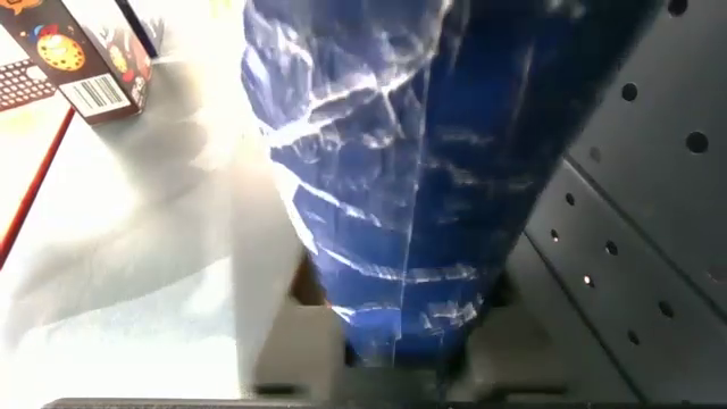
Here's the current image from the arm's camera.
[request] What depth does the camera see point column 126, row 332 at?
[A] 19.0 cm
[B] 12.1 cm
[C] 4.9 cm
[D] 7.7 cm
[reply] [A]
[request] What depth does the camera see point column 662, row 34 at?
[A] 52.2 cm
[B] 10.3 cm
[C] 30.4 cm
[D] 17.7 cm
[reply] [B]
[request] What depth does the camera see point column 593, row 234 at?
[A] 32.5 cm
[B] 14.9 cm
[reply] [B]
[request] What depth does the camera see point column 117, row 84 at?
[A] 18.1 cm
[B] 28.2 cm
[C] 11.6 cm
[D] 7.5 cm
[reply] [B]
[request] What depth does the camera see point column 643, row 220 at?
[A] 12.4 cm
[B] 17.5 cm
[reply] [A]
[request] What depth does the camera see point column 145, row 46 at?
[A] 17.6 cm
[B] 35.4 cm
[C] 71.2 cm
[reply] [B]
